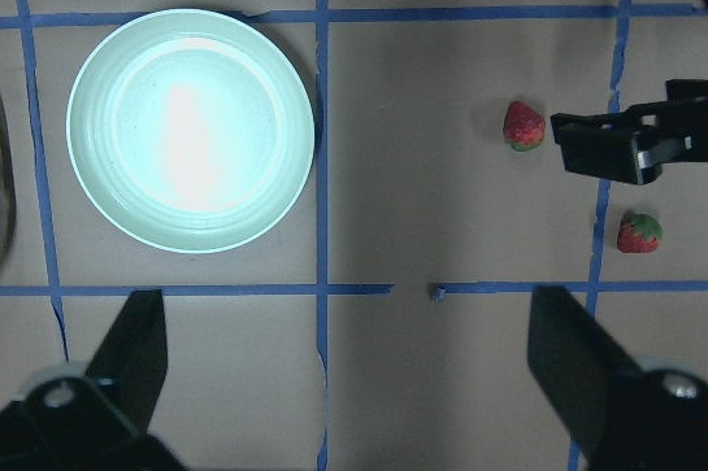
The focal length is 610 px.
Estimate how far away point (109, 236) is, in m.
0.524
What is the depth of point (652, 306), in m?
0.538
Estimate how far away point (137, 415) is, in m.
0.119
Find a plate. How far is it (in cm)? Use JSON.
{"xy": [192, 132], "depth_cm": 49.6}
